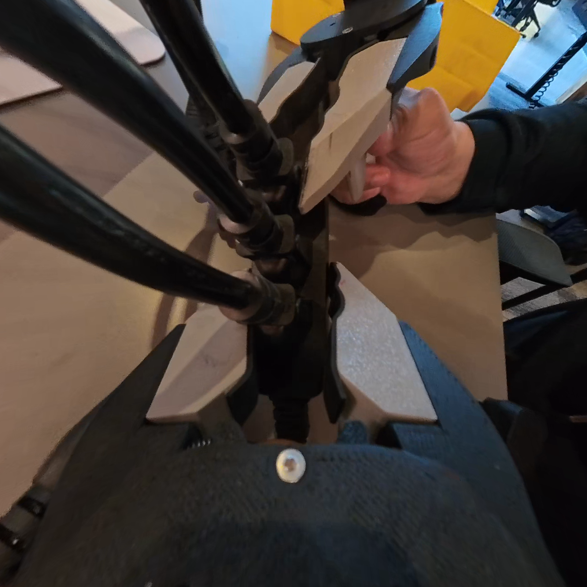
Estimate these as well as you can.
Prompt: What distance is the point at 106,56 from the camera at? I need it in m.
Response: 0.034 meters

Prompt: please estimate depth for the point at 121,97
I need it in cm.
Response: 3.6 centimeters

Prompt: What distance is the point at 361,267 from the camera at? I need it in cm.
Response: 20.8 centimeters

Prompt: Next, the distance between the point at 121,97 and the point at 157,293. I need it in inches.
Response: 5.3 inches

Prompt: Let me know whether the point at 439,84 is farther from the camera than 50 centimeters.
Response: Nope

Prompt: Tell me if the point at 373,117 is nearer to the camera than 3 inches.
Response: Nope

